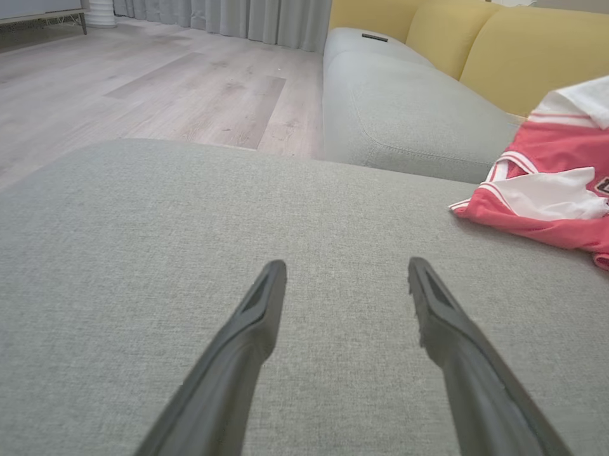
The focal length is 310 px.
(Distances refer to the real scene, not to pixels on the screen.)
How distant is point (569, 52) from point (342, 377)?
1.12 meters

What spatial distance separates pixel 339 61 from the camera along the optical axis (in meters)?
1.33

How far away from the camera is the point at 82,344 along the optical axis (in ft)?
0.56

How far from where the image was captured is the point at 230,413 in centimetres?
6.3

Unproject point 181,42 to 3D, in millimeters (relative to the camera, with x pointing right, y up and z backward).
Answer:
(-996, 1525, -2701)

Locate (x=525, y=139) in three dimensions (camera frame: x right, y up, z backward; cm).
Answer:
(26.2, 10.6, -33.8)

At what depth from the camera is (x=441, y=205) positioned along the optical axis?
1.063ft

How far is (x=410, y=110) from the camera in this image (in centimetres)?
69.0

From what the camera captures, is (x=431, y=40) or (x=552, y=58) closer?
(x=552, y=58)

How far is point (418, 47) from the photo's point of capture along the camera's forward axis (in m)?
2.09

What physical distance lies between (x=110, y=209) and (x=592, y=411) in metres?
0.37

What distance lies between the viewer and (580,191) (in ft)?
0.94

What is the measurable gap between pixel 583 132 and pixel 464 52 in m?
1.46

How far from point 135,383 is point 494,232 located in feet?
1.02

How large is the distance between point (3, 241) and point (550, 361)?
0.38 meters

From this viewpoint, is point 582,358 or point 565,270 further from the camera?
point 565,270

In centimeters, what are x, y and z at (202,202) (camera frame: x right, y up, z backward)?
(-8.8, 2.1, -28.3)

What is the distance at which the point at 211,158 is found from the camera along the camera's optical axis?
37.0 cm

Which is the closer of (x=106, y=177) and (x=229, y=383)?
(x=229, y=383)

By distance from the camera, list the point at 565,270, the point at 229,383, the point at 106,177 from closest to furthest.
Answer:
the point at 229,383
the point at 565,270
the point at 106,177

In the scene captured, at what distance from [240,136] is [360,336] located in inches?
49.93

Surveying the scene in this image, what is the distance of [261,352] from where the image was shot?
3.17 inches

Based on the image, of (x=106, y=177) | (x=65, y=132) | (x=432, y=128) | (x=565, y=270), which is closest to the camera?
(x=565, y=270)
